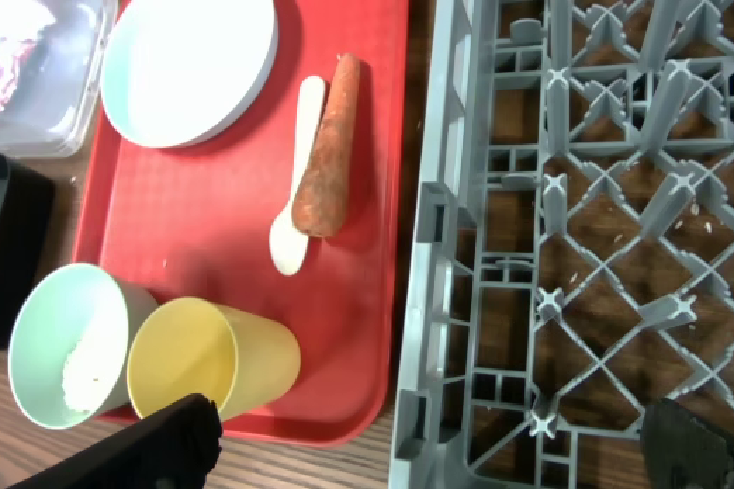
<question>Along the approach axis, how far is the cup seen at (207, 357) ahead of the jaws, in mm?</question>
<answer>171 mm or so.</answer>
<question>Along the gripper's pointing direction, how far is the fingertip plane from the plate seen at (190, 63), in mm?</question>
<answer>Roughly 369 mm ahead of the tips.</answer>
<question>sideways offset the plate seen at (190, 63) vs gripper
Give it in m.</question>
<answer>My estimate is 0.217 m left.</answer>
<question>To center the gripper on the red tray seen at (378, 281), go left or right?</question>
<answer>From what I can see, left.</answer>
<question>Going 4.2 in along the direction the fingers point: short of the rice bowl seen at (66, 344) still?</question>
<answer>yep</answer>
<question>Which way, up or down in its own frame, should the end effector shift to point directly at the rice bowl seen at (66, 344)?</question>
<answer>It's down.</answer>
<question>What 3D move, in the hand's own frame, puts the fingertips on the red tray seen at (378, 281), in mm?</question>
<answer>Move the gripper 35 mm left, 80 mm down and 208 mm forward.</answer>
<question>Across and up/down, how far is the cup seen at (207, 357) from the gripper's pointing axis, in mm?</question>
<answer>To center the cup seen at (207, 357) on the tool axis, the gripper moves 146 mm left and 117 mm down.</answer>
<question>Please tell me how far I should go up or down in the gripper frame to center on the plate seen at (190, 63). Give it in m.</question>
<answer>The gripper's vertical error to the plate seen at (190, 63), expressed in its own frame, is 0.056 m up.</answer>
